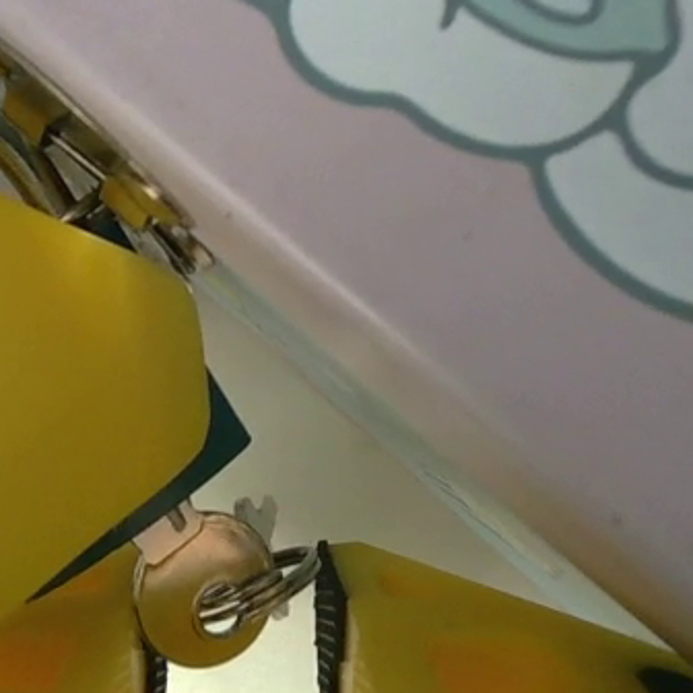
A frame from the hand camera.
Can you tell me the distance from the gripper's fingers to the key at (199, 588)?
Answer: 1.3 centimeters
